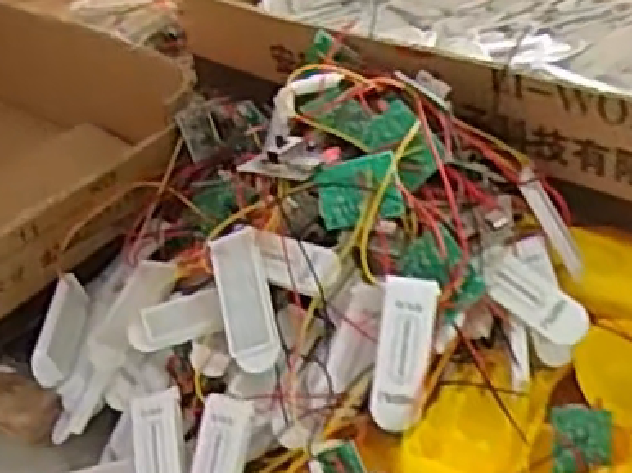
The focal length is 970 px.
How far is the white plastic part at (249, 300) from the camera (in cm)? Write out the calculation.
Opposite edges: (231, 232), (260, 373)
Physical size ≈ 5.8 cm
Size in pixels = √((260 − 231)² + (373 − 232)²) = 144 px
Depth = focal length × physical size ÷ size in pixels = 970 × 5.8 ÷ 144 = 39.1 cm
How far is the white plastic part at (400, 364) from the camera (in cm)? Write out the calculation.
Opposite edges: (414, 278), (394, 433)
Physical size ≈ 6.0 cm
Size in pixels = √((414 − 394)² + (433 − 278)²) = 156 px
Depth = focal length × physical size ÷ size in pixels = 970 × 6.0 ÷ 156 = 37.3 cm
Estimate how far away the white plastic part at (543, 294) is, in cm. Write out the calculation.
Opposite edges: (483, 256), (585, 334)
Physical size ≈ 5.3 cm
Size in pixels = √((585 − 483)² + (334 − 256)²) = 128 px
Depth = focal length × physical size ÷ size in pixels = 970 × 5.3 ÷ 128 = 40.2 cm
